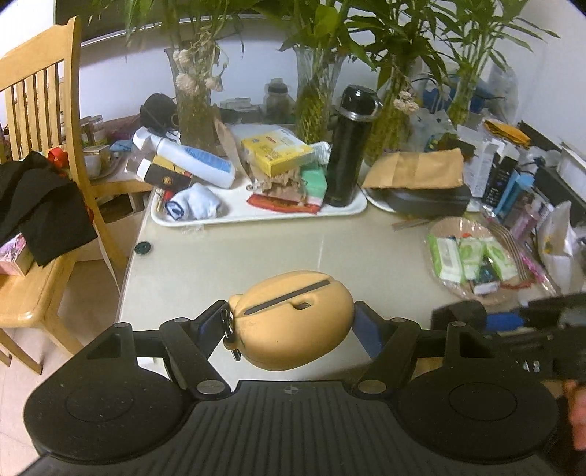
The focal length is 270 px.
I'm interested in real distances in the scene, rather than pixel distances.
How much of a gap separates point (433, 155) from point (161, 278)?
0.56 metres

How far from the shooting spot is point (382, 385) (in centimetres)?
6.1

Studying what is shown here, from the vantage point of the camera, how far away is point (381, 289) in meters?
0.41

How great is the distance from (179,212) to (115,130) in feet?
2.42

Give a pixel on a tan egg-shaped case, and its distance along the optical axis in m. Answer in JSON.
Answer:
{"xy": [293, 322], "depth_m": 0.121}

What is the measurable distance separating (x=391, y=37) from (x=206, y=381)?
0.67m

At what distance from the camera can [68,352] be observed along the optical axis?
409mm

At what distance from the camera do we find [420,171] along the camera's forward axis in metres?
0.47

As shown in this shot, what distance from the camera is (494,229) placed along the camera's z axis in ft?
1.57

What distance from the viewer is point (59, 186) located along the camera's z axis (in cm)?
43.0

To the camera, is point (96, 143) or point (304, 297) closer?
point (304, 297)

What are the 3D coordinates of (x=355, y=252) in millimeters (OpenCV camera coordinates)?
(111, 14, 459)

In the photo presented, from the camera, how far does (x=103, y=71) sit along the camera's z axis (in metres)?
0.72

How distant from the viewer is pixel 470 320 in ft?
0.61

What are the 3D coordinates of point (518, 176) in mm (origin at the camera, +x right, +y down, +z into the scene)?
(584, -174, 500)

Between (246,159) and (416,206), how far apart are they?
340 millimetres

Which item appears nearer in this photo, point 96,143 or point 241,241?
point 241,241

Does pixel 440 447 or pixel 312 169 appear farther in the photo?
pixel 312 169
